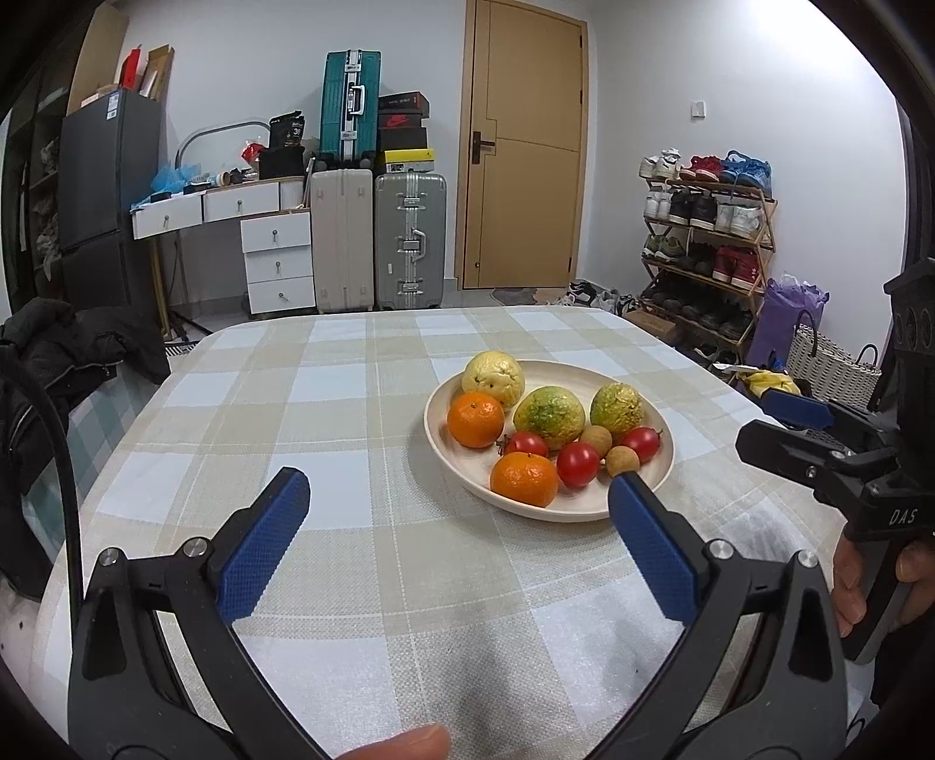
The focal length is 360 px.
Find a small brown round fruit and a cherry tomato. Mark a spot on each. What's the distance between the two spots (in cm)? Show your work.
Small brown round fruit: at (621, 458), depth: about 22.5 cm
Cherry tomato: at (520, 442), depth: about 23.1 cm
Difference across the image: about 7.3 cm
Depth difference = 23.1 - 22.5 = 0.6 cm
Distance = sqrt(difference across the image^2 + depth difference^2) = sqrt(7.3^2 + 0.6^2) = 7.3 cm
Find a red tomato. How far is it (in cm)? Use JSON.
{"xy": [579, 463], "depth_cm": 21.9}
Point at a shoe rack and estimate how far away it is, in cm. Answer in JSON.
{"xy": [731, 191], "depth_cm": 102.6}
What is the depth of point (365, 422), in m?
0.294
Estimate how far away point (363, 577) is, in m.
0.164
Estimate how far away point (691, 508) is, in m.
0.206
